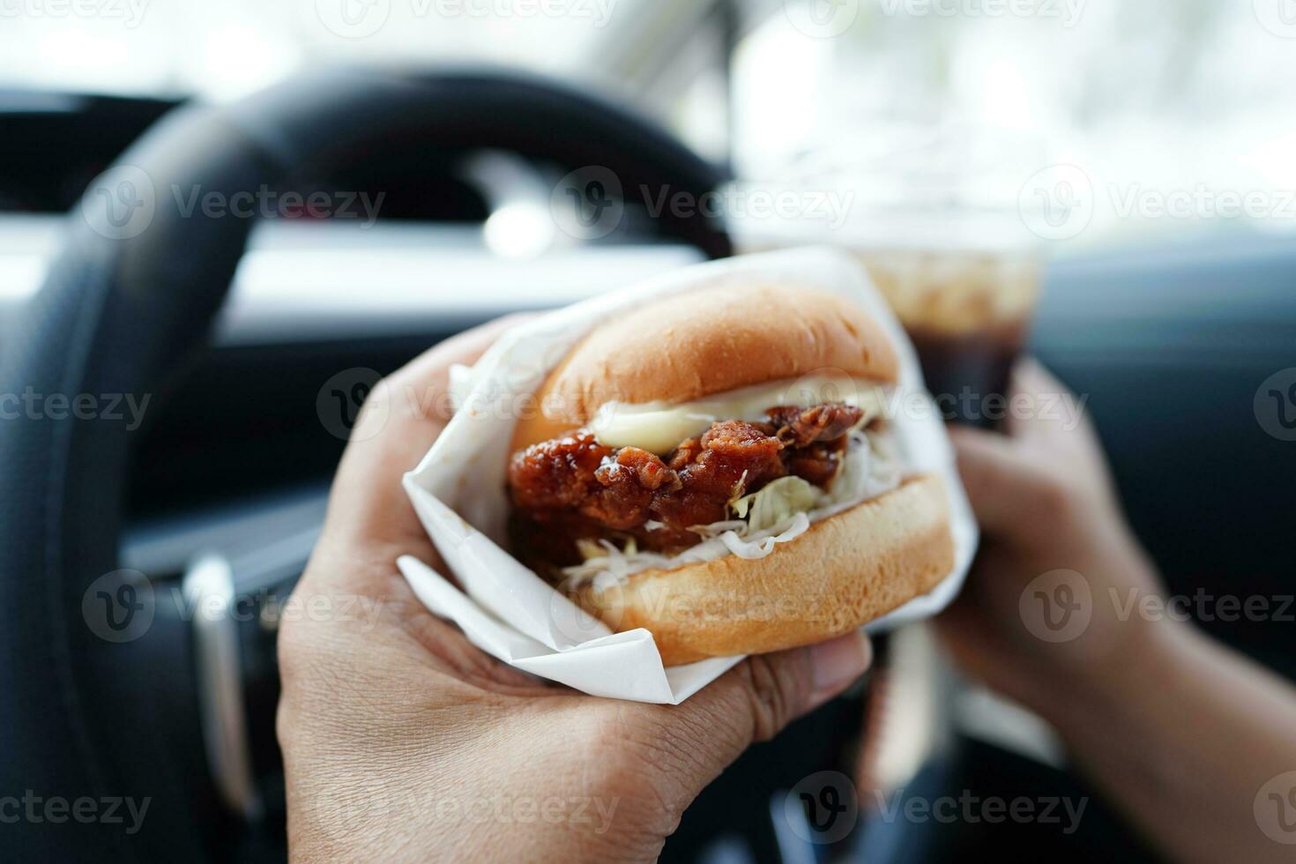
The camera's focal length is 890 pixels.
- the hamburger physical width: 0.10 meters.
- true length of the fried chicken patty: 0.09 meters.
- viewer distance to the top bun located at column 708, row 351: 0.22 meters.
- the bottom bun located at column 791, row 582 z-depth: 0.22 meters.
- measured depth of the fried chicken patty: 0.22 meters.
